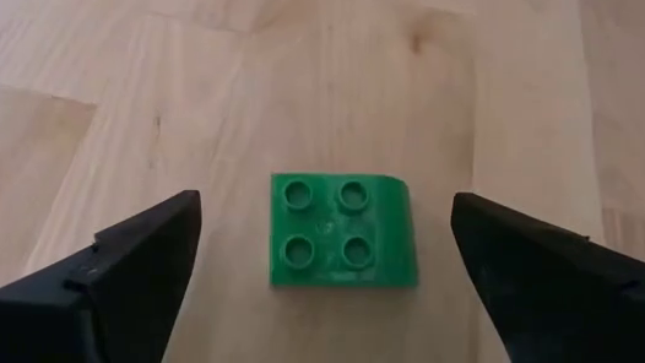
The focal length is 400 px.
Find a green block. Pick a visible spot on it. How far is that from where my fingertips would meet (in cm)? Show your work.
Where the fingertips would meet: at (326, 215), depth ≈ 11.0 cm
Green block: at (341, 232), depth ≈ 11.6 cm
Ahead = object depth - fingertip depth = 11.6 - 11.0 = 0.6 cm
Right of the fingertips ≈ 0.5 cm
Down from the fingertips ≈ 0.6 cm
Total distance = sqrt(ahead^2 + right^2 + down^2) = sqrt(0.6^2 + 0.5^2 + 0.6^2) = 1.0 cm
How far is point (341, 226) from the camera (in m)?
0.117
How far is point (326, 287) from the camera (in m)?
0.124
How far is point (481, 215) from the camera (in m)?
0.091
